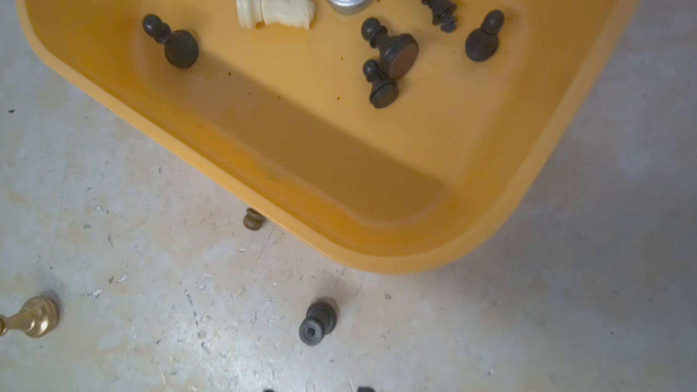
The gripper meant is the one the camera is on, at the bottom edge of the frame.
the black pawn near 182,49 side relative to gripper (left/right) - left
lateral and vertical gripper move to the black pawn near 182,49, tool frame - left: 8.3 cm / up: 8.1 cm
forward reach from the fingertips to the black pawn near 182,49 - 14.7 cm
